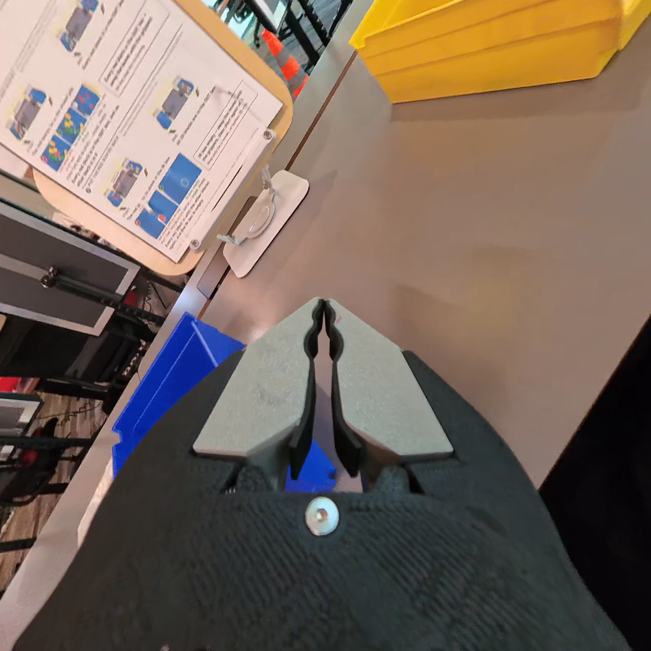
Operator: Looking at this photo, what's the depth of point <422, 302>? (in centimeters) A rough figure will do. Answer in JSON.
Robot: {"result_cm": 28}
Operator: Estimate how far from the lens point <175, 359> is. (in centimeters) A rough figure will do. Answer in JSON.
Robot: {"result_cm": 42}
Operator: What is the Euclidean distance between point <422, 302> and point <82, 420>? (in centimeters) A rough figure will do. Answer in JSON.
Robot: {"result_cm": 451}
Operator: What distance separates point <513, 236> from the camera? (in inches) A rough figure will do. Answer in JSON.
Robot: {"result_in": 10}
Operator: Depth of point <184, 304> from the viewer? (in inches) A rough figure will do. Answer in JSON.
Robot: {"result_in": 27}
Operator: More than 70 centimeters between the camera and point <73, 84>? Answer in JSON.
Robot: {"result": false}
